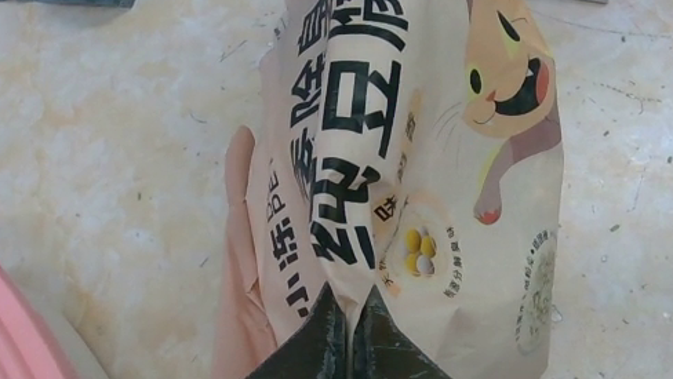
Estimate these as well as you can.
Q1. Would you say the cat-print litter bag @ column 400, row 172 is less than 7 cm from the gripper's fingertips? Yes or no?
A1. yes

